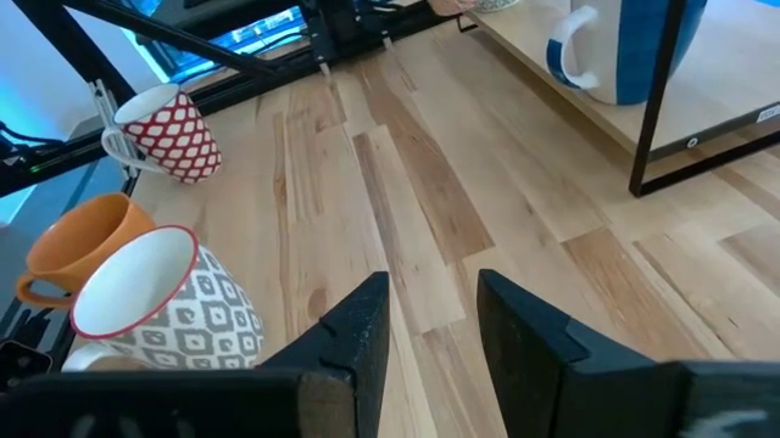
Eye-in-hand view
If the gripper swept sideways toward the blue mug at (x=613, y=28), which of its sides, left or right, would the gripper reach last, as seen from the camera? Format: JSON
=> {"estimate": "right"}
Imagine wiping the image blank with a sideways stroke beginning at the right border. Does the grey-patterned white mug at (x=163, y=314) vanish ahead of the centre point? Format: JSON
=> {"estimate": "no"}
To make the blue mug at (x=613, y=28) as far from the camera as the red-and-white checked mug at (x=159, y=119), which way would the blue mug at (x=613, y=28) need to move, away from the camera or toward the camera? Format: JSON
=> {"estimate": "away from the camera"}
Suppose the grey-patterned white mug at (x=163, y=314) is dragged straight away from the blue mug at (x=613, y=28). Which way does it move in the camera's view, left or right? Format: JSON
=> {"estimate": "left"}
If the red-and-white checked mug at (x=159, y=119) is ranked as less distant from the camera than the blue mug at (x=613, y=28), is that ranking correct or wrong? Format: JSON
=> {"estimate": "wrong"}
